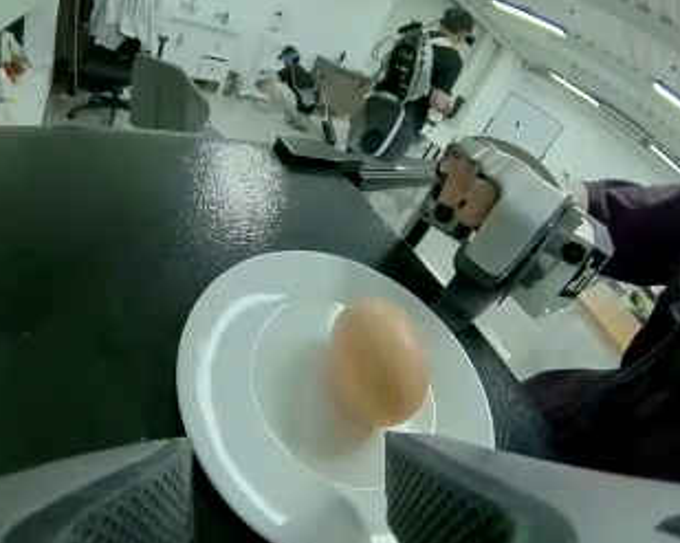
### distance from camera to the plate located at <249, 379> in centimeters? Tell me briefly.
The depth of the plate located at <249, 379> is 13.8 centimeters.

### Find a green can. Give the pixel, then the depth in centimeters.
I can't see the green can here.

